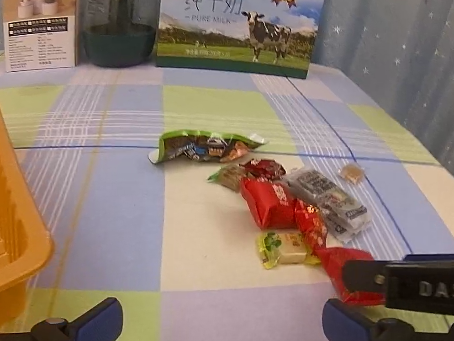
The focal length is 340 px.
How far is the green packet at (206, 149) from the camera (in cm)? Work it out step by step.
Real span ≈ 2.8 cm
Edge pixels: (206, 131), (206, 160)
Span in the image = 160 - 131 = 29 px
Depth = focal length · real span / span in the image = 340 · 2.8 / 29 = 32.8 cm
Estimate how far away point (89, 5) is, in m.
0.44
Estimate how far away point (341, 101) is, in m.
0.53
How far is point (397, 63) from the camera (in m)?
0.76
